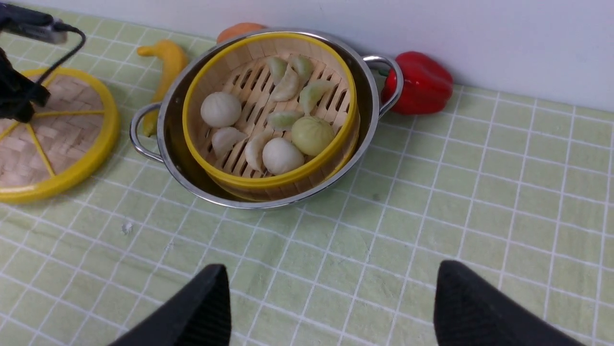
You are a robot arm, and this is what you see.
**How far does the spot at (151, 148) lie from the point of view of this shot? Give it in cm. Leave out the unit.**
62

**Say the depth of the spot at (551, 182). Give it in cm. Leave out the unit.**
53

**Guess how far the spot at (71, 315) is from the lens. Give it in cm. Leave out the unit.**
51

